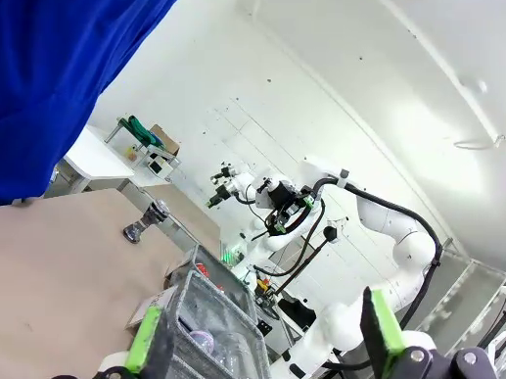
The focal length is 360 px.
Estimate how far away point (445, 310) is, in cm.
308.7
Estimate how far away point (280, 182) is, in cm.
95.7
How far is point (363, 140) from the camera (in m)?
3.576
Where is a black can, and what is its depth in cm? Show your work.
Pixel: (142, 223)
Opposite edges: (128, 240), (164, 204)
Span in pixels = sqrt((164 - 128)**2 + (240 - 204)**2) = 51 px
True span ~ 13.0 cm
Distance = focal length * true span / span in pixels = 360 * 13.0 / 51 = 91.8 cm
